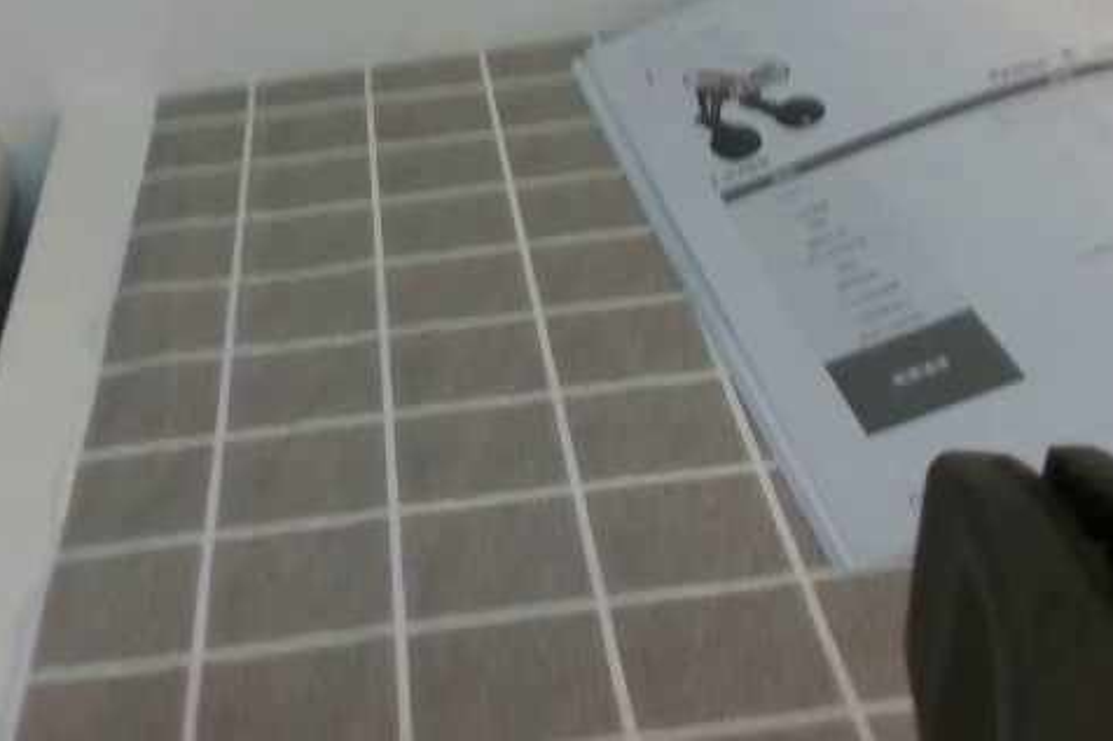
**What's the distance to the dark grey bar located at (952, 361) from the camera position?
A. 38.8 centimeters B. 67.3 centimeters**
A. 38.8 centimeters

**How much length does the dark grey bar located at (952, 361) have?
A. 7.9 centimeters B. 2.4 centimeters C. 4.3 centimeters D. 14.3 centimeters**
C. 4.3 centimeters

